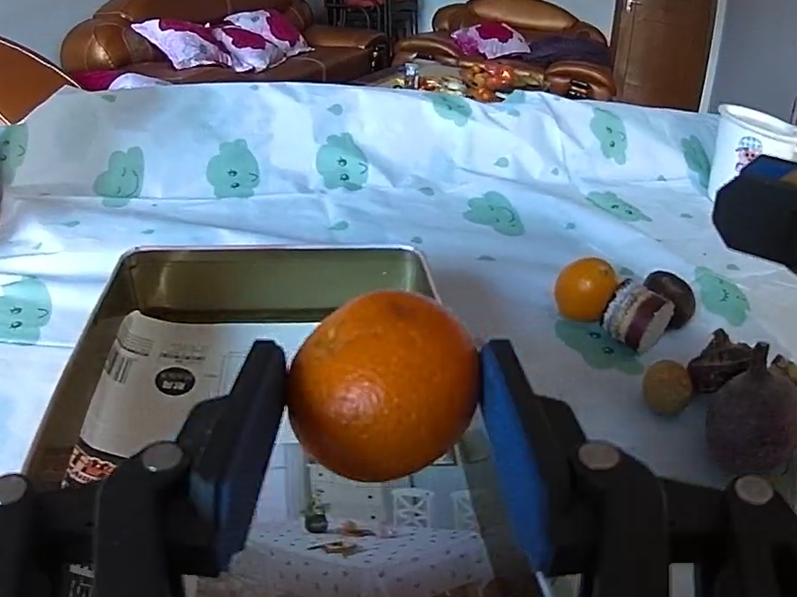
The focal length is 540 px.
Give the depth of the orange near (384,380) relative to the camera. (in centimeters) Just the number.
10.3
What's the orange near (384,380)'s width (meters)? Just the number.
0.043
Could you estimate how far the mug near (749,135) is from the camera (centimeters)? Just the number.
42.5
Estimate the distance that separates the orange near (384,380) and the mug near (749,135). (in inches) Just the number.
19.4
